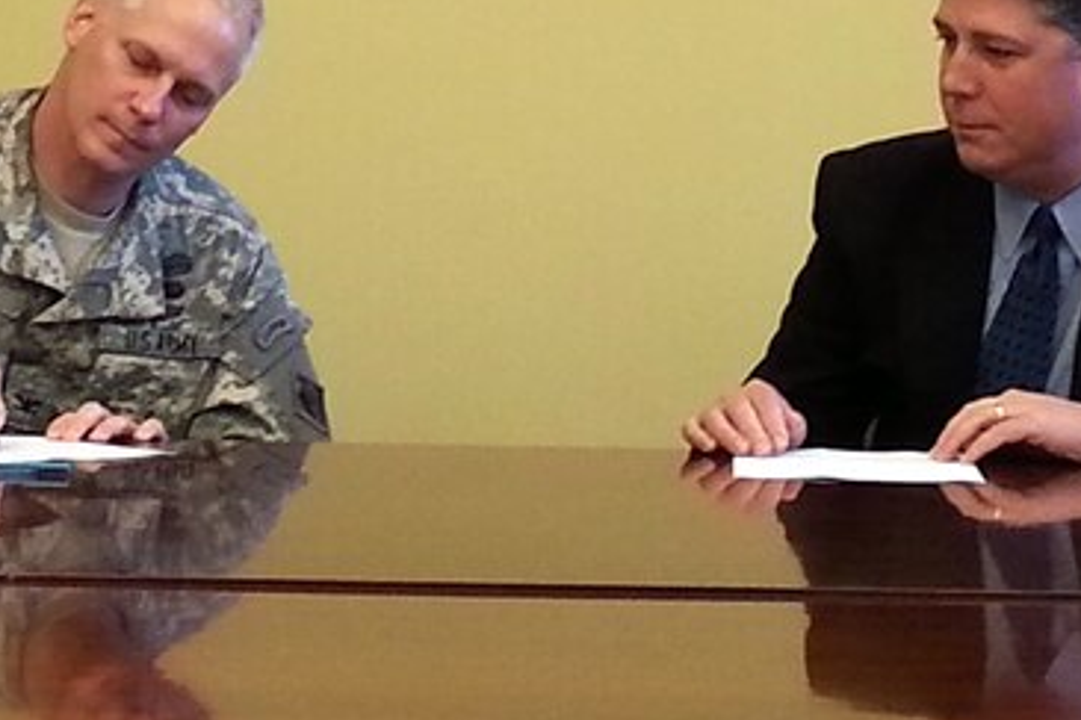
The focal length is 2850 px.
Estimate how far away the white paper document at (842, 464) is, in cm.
281.0
